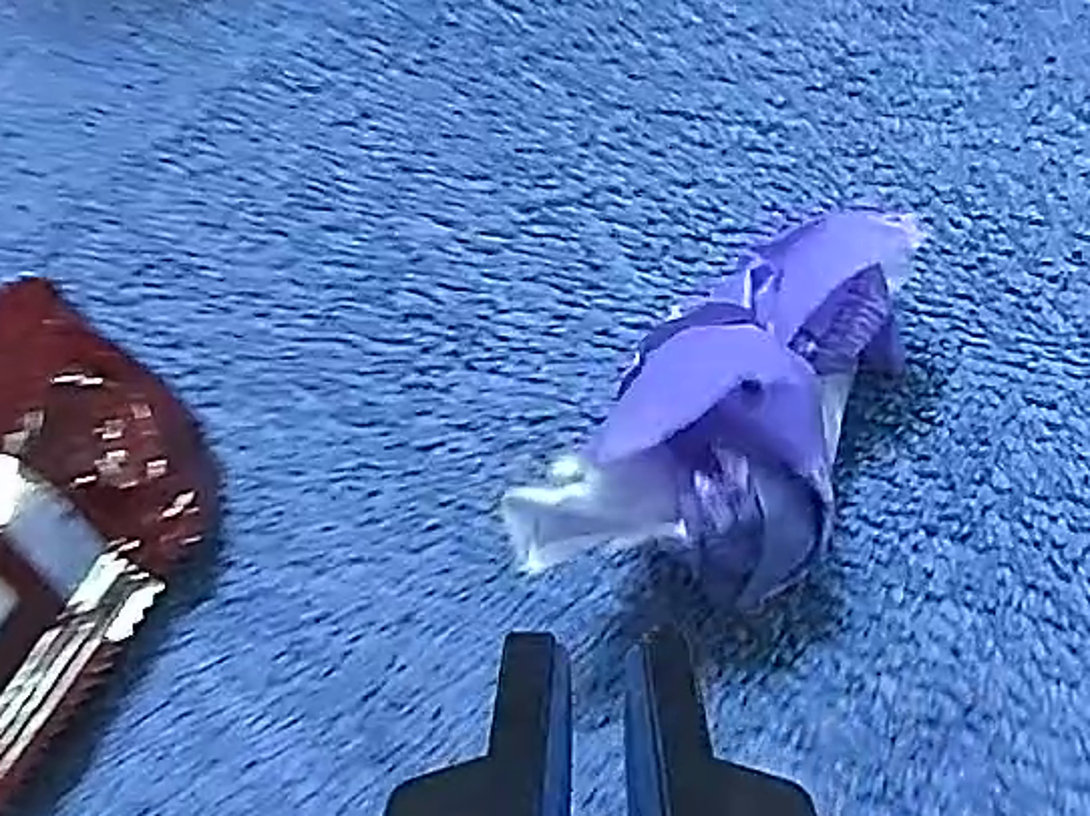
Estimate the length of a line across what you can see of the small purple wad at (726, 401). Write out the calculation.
Real size ≈ 3.2 cm
Edge pixels: (649, 333), (836, 499)
Apparent size = √((836 − 649)² + (499 − 333)²) = 250 px
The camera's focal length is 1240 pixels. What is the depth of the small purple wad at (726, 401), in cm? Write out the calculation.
Depth = focal length × real size ÷ apparent size = 1240 × 3.2 ÷ 250 = 15.9 cm
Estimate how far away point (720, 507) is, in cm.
14.8
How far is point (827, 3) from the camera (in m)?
0.268
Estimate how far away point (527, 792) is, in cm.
9.6
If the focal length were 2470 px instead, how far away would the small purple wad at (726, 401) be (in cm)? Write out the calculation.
Depth = focal length × real size ÷ apparent size = 2470 × 3.2 ÷ 250 = 31.6 cm
